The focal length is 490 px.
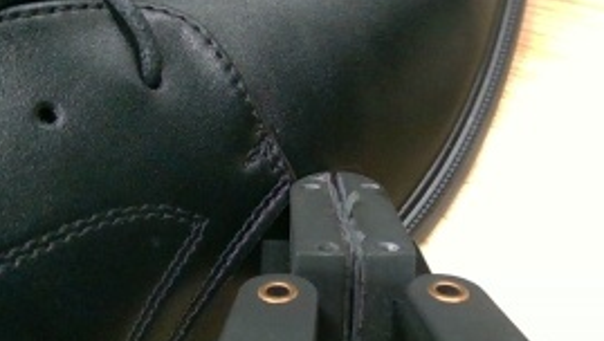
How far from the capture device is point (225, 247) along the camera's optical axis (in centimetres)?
9.4

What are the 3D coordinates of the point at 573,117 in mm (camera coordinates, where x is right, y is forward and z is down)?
(75, 137, -15)

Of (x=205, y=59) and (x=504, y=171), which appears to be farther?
(x=504, y=171)

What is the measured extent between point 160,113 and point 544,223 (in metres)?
0.10

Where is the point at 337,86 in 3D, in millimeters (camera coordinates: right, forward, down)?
(7, 101, -17)

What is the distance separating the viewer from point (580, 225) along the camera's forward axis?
0.13 m

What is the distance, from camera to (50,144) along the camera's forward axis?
3.03 inches

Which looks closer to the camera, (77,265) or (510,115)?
(77,265)

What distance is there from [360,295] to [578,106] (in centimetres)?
9.7

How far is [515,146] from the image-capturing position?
138 millimetres

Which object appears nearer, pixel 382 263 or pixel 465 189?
pixel 382 263

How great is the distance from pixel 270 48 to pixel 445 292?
0.05 metres

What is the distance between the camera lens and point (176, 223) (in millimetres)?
88

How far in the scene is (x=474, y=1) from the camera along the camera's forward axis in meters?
0.12

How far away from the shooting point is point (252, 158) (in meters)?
0.09

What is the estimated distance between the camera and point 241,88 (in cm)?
9.1

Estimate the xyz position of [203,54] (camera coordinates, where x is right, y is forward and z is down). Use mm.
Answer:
(-18, 88, -21)

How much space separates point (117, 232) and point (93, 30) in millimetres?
34

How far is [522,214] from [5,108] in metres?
0.12

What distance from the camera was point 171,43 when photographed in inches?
3.38

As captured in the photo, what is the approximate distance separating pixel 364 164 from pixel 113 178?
0.06m

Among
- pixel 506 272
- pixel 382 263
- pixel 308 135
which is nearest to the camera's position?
pixel 382 263

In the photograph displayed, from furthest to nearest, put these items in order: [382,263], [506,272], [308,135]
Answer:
[506,272] > [308,135] > [382,263]
